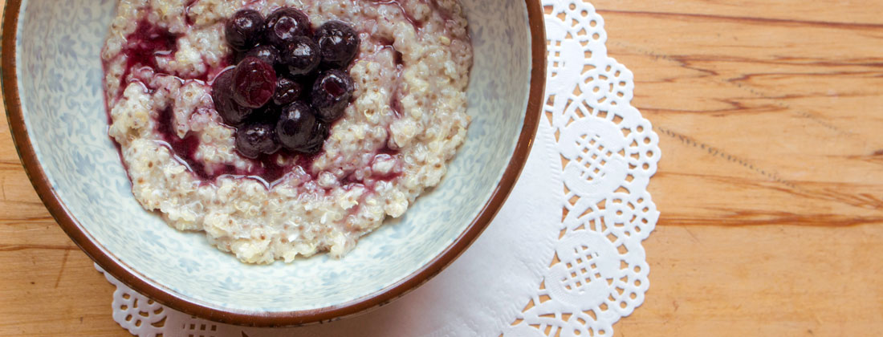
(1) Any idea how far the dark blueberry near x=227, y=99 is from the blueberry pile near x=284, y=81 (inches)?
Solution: 0.6 inches.
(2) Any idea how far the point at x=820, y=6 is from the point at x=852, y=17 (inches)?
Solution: 0.5 inches.
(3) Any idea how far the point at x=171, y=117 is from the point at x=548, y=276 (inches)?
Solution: 4.7 inches.
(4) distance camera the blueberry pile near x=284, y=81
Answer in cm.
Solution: 23.4 centimetres.
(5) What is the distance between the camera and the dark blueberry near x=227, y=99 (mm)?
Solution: 229 millimetres.
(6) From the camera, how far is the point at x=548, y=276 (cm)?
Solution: 25.8 centimetres.
